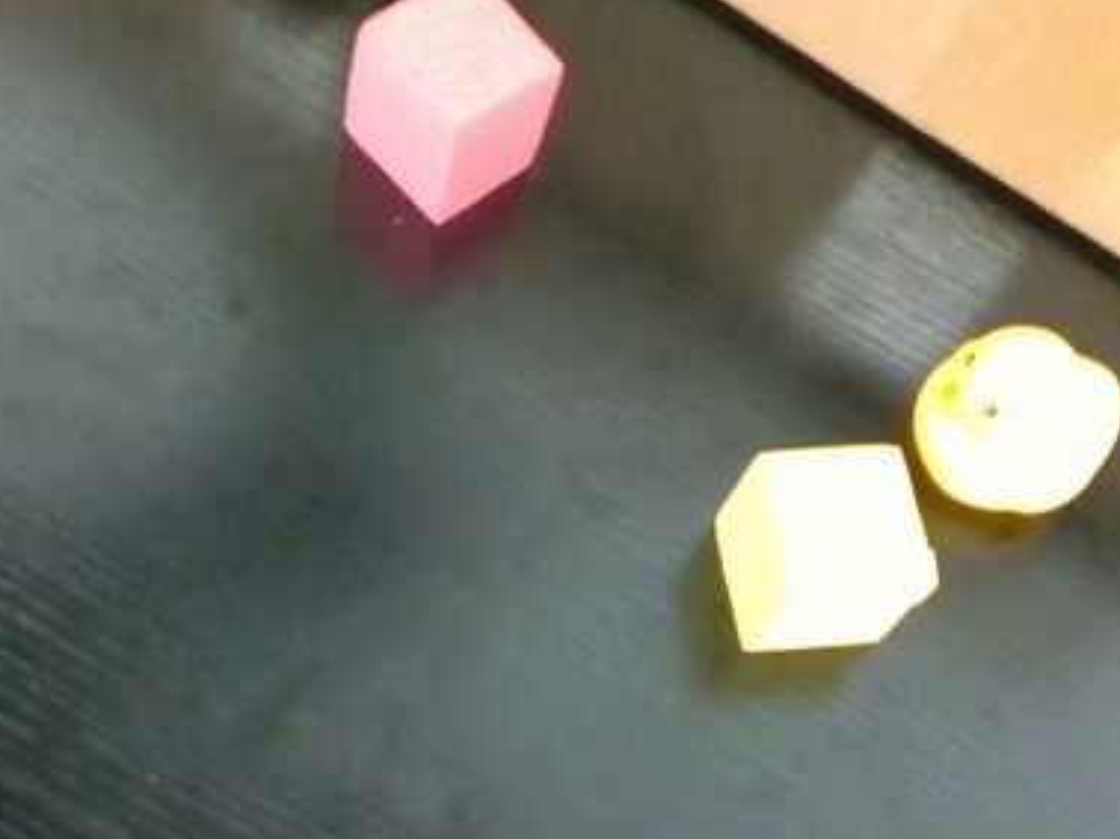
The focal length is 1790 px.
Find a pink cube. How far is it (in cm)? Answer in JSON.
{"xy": [451, 90], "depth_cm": 42.7}
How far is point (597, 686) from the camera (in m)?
0.42
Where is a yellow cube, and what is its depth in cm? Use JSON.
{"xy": [828, 558], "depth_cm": 40.5}
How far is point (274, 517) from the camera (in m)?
0.42
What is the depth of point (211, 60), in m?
0.46
